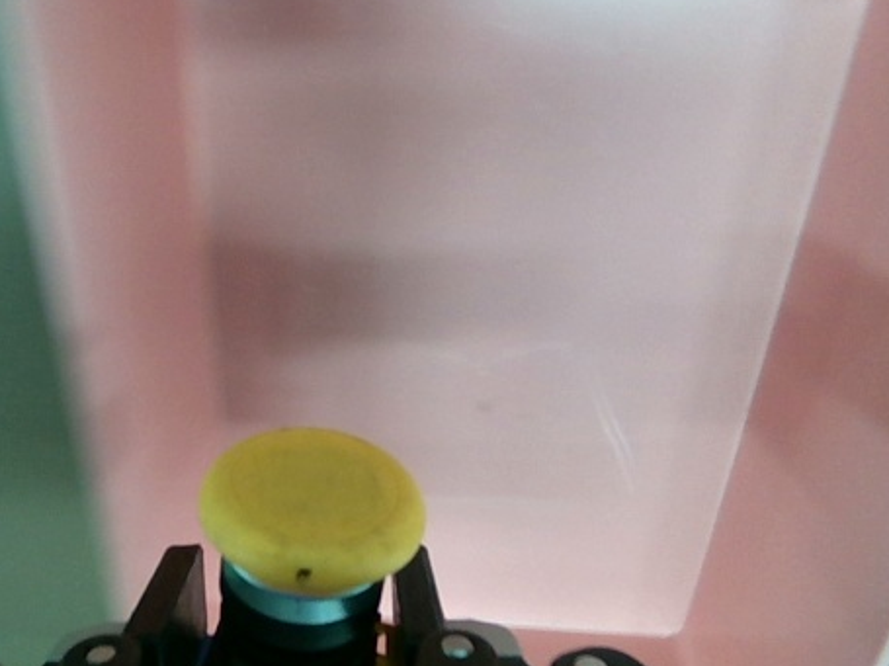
At what distance from the camera does the bin at (126, 477) appear?
Around 235 millimetres.
Not the length, the width: how wide is the button at (309, 522)?
Somewhere near 40 millimetres.
Along the viewing direction, how far away is the button at (309, 522)?
Roughly 129 millimetres from the viewpoint.
